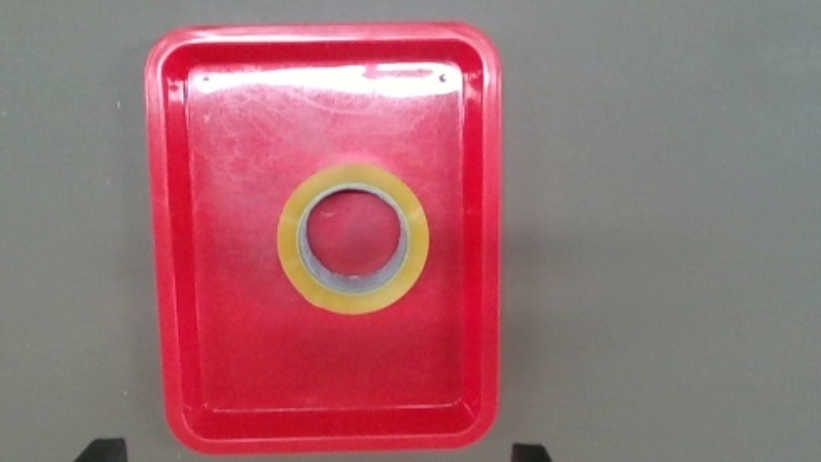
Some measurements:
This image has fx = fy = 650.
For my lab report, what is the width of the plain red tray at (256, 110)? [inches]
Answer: Approximately 10.4in.
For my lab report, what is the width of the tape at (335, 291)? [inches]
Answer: Approximately 4.3in.
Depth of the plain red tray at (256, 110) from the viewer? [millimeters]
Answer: It's roughly 513mm from the lens.
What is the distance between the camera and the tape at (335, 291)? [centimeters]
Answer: About 48.2cm.
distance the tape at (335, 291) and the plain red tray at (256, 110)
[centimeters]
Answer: 15.7cm or so.
